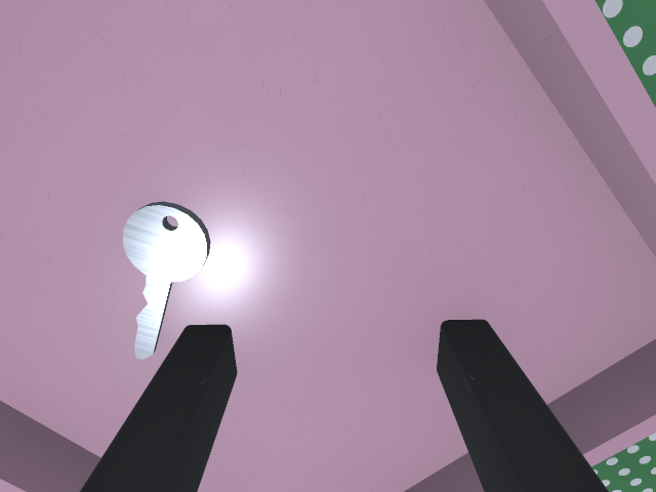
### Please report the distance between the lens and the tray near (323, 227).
It's 99 millimeters away.

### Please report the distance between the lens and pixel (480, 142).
It's 91 millimeters away.

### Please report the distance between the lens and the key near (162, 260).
It's 99 millimeters away.

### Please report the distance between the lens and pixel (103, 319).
It's 109 millimeters away.

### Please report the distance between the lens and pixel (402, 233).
It's 100 millimeters away.

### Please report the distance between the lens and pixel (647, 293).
It's 109 millimeters away.

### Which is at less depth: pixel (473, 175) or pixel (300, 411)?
Pixel (473, 175), by the look of it.

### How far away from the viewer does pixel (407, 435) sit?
Approximately 130 millimeters.

